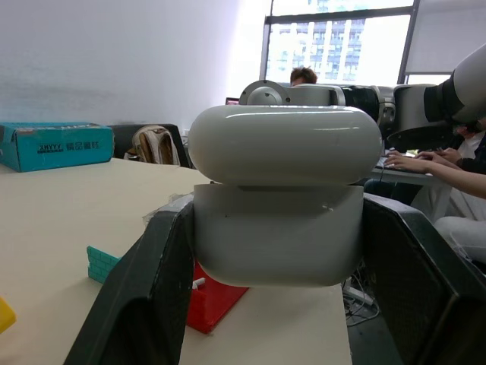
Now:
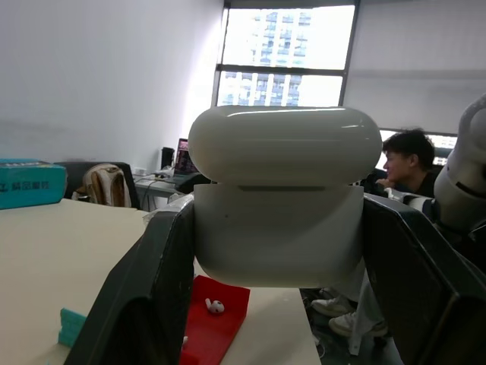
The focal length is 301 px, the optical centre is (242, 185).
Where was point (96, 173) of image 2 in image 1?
[144, 134]
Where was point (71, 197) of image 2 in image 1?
[122, 157]
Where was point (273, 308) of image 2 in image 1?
hidden
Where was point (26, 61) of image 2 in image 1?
[72, 27]
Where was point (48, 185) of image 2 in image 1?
[98, 145]
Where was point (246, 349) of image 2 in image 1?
[261, 297]
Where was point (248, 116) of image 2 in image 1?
moved
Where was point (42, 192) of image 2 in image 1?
[93, 152]
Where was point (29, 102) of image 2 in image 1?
[79, 67]
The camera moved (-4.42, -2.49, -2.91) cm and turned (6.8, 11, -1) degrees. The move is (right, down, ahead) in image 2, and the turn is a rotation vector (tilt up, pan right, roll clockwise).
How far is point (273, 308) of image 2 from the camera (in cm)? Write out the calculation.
Same point in image 1: hidden, so can't triangulate
Depth ≈ 40.6 cm
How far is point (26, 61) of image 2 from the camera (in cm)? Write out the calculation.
Same point in image 1: (72, 27)
Lens distortion: small
Without the rotation = (72, 27) rotated by (-6.8, -11, 1) degrees = (2, 49)
Shift in x = 2 − 26 = -24 px
Pixels from centre = 2 − 242 = -240 px
Depth = (focal length × move right − pixels from centre × move ahead) ÷ shift = (301 × (-4.42) − (-240) × (-2.91)) ÷ (-24) = (-1330.42 − 698.4) ÷ (-24) = -2028.82 ÷ (-24) = 84.5 cm
